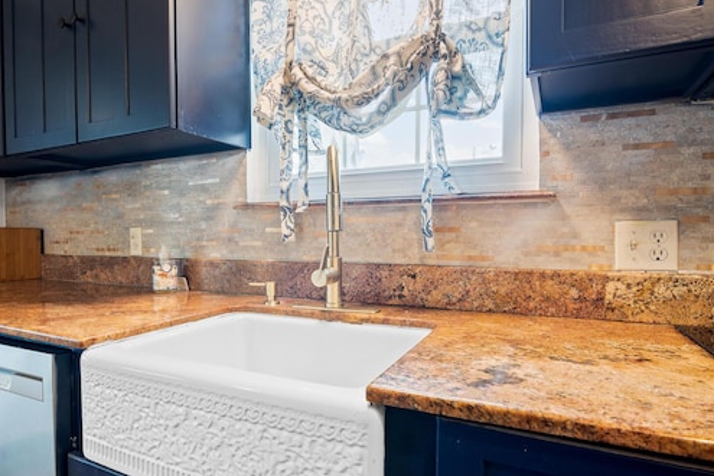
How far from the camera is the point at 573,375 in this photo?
2.16ft

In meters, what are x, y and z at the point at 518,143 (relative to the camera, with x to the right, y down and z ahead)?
(0.43, -0.25, 1.21)

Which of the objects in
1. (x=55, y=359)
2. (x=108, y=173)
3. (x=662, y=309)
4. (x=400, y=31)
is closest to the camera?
(x=55, y=359)

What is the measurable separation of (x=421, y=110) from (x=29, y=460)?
4.40 feet

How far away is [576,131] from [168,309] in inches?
46.1

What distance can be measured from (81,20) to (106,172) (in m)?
0.65

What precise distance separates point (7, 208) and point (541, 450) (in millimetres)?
2711

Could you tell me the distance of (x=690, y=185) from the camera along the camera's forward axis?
1020 millimetres

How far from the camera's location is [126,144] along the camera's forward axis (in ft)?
4.86

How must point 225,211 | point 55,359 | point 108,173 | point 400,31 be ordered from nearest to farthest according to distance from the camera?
point 55,359, point 400,31, point 225,211, point 108,173

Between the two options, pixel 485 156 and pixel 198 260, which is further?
pixel 198 260

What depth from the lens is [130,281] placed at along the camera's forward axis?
5.82ft

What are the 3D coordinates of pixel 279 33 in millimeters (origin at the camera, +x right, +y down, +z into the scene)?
(-252, -652, 1412)

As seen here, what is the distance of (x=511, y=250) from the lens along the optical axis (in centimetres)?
117

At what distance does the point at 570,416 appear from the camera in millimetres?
513

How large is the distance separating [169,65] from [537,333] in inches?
47.2

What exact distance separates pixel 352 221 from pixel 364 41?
0.51 metres

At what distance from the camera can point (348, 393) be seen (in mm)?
614

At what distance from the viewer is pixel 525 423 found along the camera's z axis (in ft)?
1.73

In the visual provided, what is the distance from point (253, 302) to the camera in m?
1.35

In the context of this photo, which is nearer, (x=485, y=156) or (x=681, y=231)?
(x=681, y=231)

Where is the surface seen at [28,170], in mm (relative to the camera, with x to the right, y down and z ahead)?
(-1562, -318, 2008)
